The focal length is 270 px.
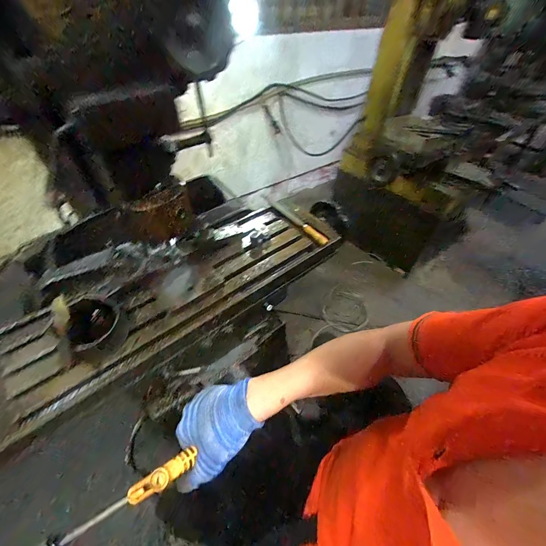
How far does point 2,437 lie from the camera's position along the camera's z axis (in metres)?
0.400

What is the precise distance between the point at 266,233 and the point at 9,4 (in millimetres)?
598

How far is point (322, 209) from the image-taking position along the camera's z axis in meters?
0.804

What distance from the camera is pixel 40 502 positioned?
39.5cm

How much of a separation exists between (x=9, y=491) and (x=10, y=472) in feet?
0.076

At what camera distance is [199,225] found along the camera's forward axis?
0.625 m

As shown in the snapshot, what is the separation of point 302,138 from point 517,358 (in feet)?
8.687

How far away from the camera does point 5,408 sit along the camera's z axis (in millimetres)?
421

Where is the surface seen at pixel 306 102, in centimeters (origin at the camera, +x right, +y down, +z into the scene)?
(25.4, -128.9, 201.2)

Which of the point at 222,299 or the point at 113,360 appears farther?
the point at 222,299

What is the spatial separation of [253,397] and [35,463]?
378mm

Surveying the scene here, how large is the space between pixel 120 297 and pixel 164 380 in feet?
0.617

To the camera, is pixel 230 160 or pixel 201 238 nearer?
pixel 201 238

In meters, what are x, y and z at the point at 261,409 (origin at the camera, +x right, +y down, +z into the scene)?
(-0.014, 0.163, 0.317)

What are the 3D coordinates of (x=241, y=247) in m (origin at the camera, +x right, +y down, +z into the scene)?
(-0.079, -0.065, 0.662)

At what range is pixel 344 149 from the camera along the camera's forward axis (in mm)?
1993

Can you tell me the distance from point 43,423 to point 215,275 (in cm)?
37.5

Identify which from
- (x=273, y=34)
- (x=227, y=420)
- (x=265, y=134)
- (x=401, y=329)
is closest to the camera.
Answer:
(x=227, y=420)

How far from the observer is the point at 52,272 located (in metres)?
0.596

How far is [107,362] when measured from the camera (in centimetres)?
47.4

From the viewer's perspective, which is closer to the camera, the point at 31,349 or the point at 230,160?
the point at 31,349

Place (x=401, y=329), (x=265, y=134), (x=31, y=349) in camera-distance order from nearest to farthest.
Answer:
(x=401, y=329), (x=31, y=349), (x=265, y=134)

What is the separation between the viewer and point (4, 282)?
1257 mm
